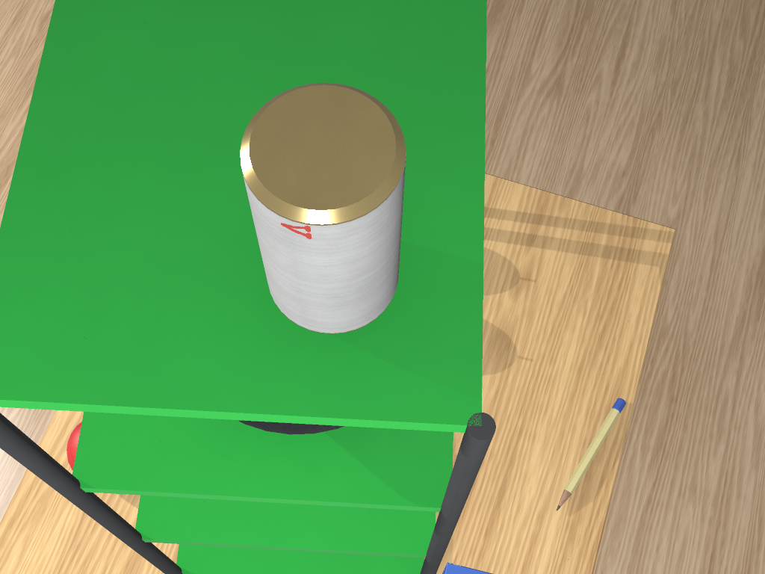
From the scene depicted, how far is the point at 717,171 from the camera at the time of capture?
7.064ft

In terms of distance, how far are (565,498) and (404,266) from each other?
604 millimetres

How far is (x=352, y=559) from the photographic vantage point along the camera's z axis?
3.268ft

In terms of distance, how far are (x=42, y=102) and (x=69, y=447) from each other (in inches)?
21.41

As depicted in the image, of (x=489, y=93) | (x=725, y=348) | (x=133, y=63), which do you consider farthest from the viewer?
(x=489, y=93)

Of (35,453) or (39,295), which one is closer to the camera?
(39,295)

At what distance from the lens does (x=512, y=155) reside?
2.165 meters

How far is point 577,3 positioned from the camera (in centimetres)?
234.1

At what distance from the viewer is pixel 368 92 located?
0.545 metres

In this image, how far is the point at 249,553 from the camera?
0.997m

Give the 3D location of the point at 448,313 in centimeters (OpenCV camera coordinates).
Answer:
(3.3, 1.3, 49.1)

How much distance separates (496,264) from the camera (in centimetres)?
114.8

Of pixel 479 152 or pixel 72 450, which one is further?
pixel 72 450

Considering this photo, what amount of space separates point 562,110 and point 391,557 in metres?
1.447

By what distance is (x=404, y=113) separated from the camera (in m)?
0.540

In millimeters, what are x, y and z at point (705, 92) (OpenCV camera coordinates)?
(737, -444, 2239)

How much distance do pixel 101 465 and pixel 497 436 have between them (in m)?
0.520

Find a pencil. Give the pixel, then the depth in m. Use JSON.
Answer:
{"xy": [592, 451], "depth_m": 1.048}
